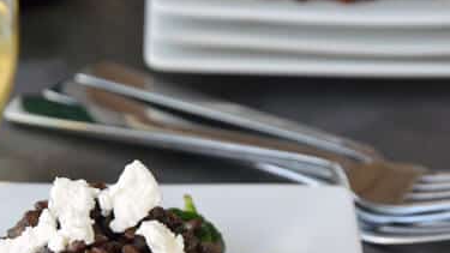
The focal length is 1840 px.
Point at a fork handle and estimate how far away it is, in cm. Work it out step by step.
Location: (219, 110)
Opposite edges: (79, 72), (377, 156)
Size in pixels = sqrt((377 - 79)^2 + (156 - 72)^2) = 310 px
Physical size ≈ 14.1 cm
Depth = focal length * physical size / size in pixels = 1840 * 14.1 / 310 = 83.7 cm
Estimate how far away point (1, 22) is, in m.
0.747
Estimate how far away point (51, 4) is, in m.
0.992
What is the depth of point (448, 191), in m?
0.773
